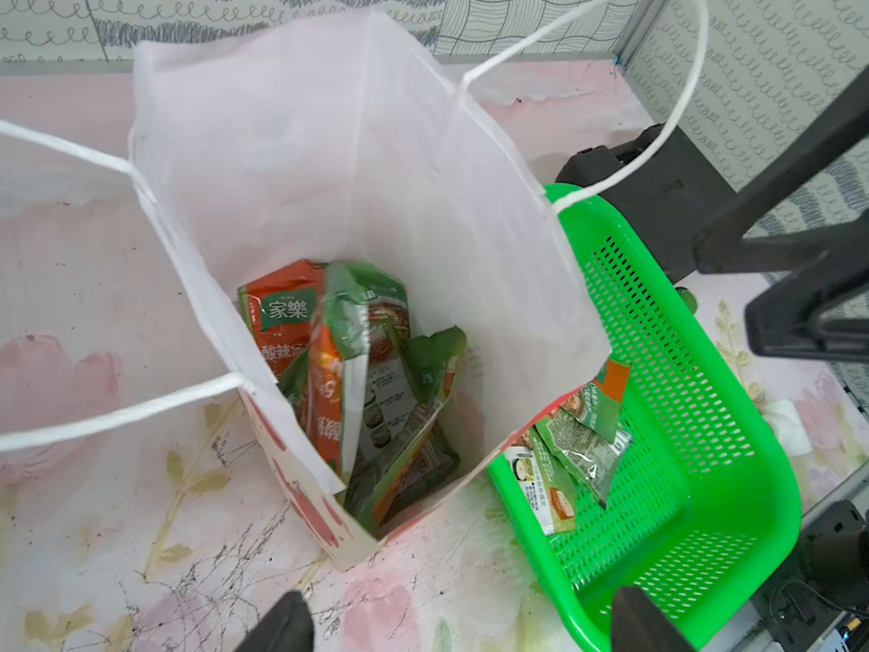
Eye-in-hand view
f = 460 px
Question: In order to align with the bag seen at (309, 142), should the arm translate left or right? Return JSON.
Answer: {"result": "left"}

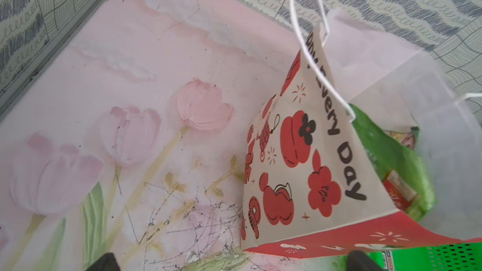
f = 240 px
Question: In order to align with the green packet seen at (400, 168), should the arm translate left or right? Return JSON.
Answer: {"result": "right"}

